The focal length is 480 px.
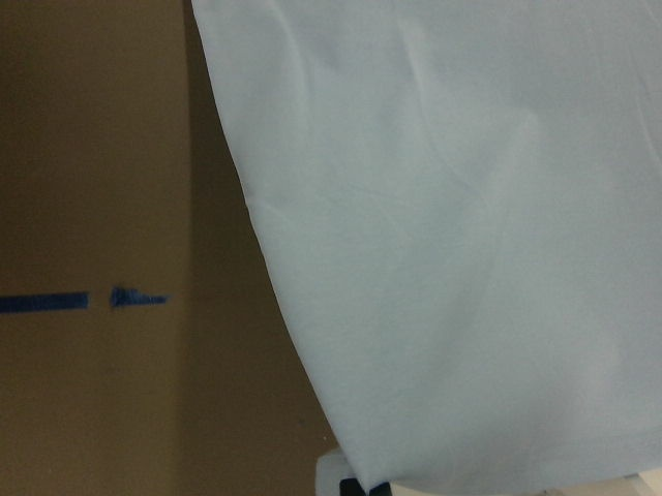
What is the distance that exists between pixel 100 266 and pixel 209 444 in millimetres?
134

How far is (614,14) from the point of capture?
34.9 cm

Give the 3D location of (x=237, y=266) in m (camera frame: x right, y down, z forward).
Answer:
(-0.061, 0.010, 0.312)

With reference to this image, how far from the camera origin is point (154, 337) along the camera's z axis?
306 mm

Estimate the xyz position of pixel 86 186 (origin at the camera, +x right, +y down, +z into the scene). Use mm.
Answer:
(-151, -40, 296)

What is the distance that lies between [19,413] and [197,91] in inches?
8.99

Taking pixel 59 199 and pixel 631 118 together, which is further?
pixel 631 118

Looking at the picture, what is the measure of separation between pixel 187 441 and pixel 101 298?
0.352 ft

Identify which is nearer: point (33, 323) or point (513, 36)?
point (33, 323)

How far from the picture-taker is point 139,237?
0.302m

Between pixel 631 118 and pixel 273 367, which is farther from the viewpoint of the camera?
pixel 631 118

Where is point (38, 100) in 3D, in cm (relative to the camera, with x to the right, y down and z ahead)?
(-17.7, -9.1, 29.0)

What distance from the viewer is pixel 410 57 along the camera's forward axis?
329 mm

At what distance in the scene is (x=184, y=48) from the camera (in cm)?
30.2

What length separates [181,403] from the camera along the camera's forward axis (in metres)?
0.310

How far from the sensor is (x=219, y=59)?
12.10 inches

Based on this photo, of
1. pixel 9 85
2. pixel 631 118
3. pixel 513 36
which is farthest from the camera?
pixel 631 118

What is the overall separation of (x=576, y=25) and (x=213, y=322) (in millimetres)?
334

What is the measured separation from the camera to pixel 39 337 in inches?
11.61

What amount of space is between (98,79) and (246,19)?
0.328 ft

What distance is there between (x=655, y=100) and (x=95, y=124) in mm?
400

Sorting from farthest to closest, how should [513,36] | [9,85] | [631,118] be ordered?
1. [631,118]
2. [513,36]
3. [9,85]

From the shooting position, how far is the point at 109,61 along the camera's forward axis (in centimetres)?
29.6
